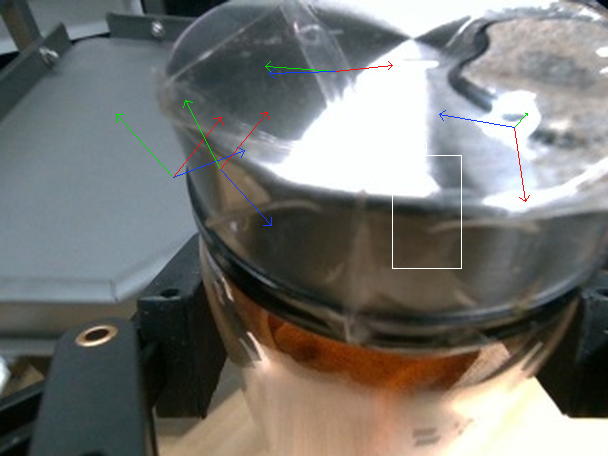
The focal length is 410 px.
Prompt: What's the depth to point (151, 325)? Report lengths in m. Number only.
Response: 0.072

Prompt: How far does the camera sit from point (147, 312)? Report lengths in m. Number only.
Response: 0.071

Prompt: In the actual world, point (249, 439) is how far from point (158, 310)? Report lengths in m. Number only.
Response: 0.185

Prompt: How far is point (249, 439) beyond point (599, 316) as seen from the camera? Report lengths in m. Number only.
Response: 0.160

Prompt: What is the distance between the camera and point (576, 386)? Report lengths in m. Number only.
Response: 0.070

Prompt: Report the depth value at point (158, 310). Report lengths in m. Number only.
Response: 0.071

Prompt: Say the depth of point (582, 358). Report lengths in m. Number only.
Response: 0.068

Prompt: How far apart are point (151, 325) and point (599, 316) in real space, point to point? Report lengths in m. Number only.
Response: 0.075

